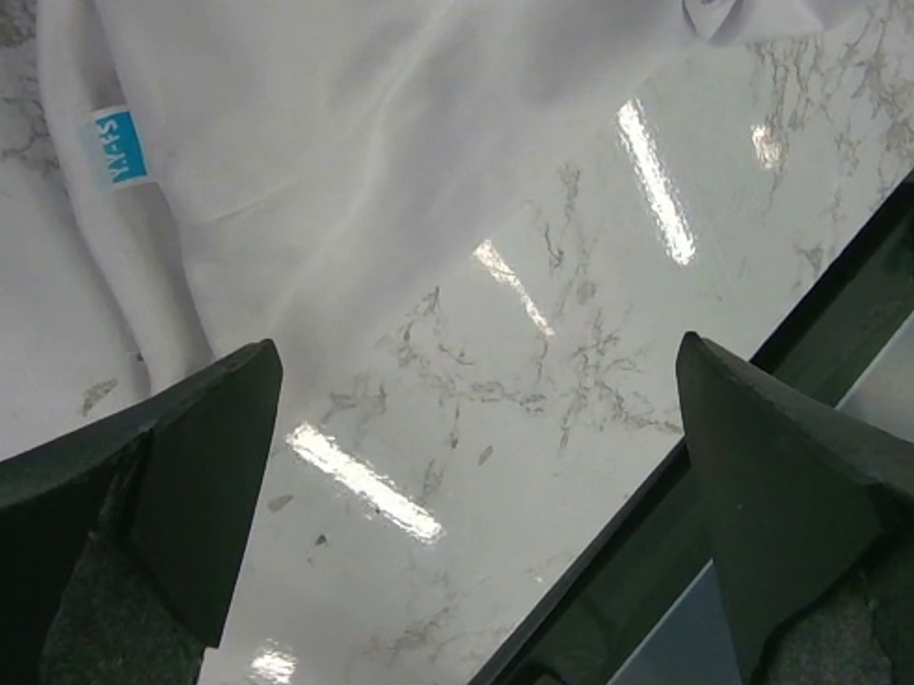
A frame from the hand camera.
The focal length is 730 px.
Is rightward gripper motion going to take it toward the white cloth at <373, 13>?
Options: Yes | No
No
Which way should the gripper move sideways to line up with the blue-and-white label, left or right?
Options: left | right
left
can you tell me if the blue-and-white label is down or up from the white cloth at <373, 13> in the picture?
Options: down | up
down
